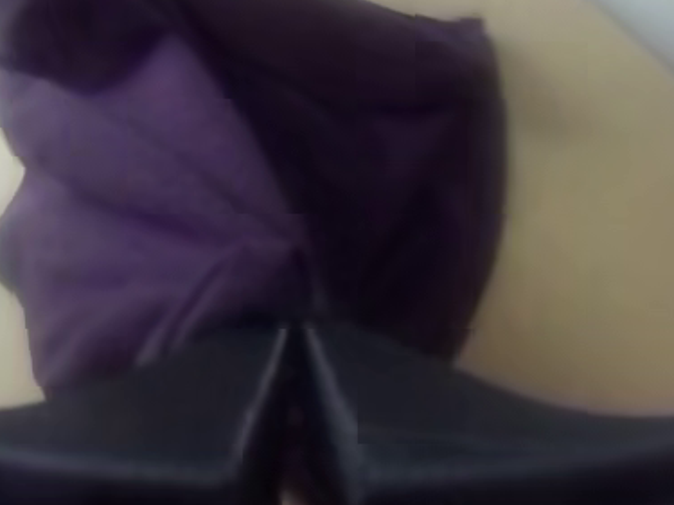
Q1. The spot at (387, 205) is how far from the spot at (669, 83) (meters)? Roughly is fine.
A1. 0.29

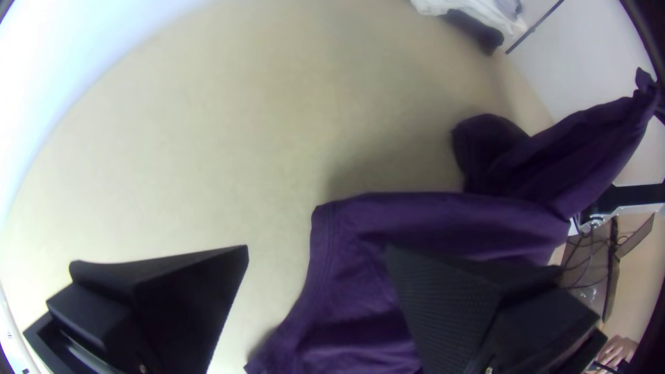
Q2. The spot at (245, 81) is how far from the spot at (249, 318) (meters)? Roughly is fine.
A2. 0.24

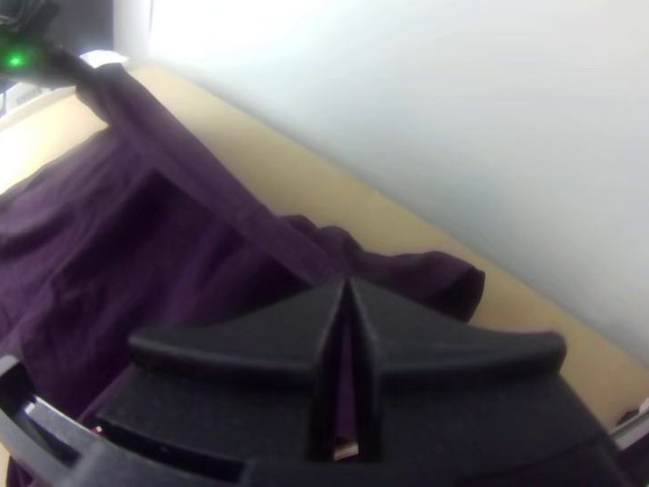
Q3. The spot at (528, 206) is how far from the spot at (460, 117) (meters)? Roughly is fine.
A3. 0.15

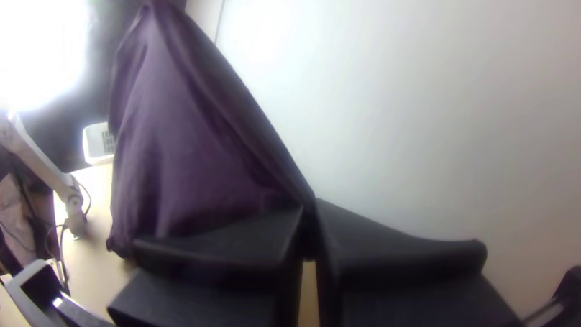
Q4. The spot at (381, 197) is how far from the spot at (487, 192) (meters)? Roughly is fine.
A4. 0.33

